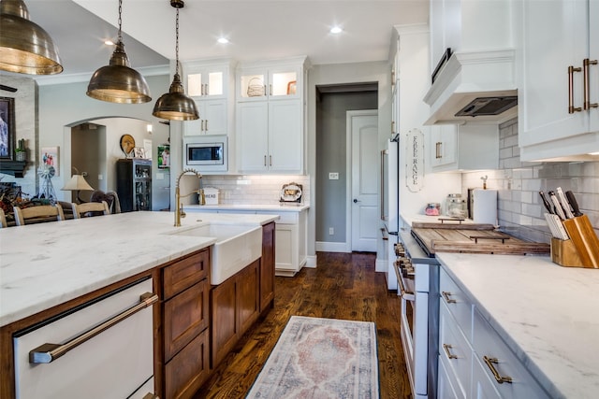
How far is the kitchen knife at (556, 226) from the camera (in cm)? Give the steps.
Opposite edges: (549, 213), (561, 239)
True size across the view ~ 10.9 cm
Size in pixels = sqrt((561 - 549)**2 + (239 - 213)**2) = 29 px
Focal length ~ 330 px
Distance from the camera = focal length * true size / size in pixels = 330 * 10.9 / 29 = 124.0 cm
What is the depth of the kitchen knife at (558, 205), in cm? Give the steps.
Opposite edges: (551, 190), (563, 219)
True size across the view ~ 11.8 cm
Size in pixels = sqrt((563 - 551)**2 + (219 - 190)**2) = 31 px
Distance from the camera = focal length * true size / size in pixels = 330 * 11.8 / 31 = 125.6 cm
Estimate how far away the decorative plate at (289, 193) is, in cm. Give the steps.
Opposite edges: (281, 192), (302, 192)
True size across the view ~ 30.6 cm
Size in pixels = 302 - 281 = 21 px
Distance from the camera = focal length * true size / size in pixels = 330 * 30.6 / 21 = 480.9 cm
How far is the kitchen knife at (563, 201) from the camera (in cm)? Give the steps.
Opposite edges: (556, 188), (572, 218)
True size across the view ~ 12.8 cm
Size in pixels = sqrt((572 - 556)**2 + (218 - 188)**2) = 34 px
Distance from the camera = focal length * true size / size in pixels = 330 * 12.8 / 34 = 124.2 cm
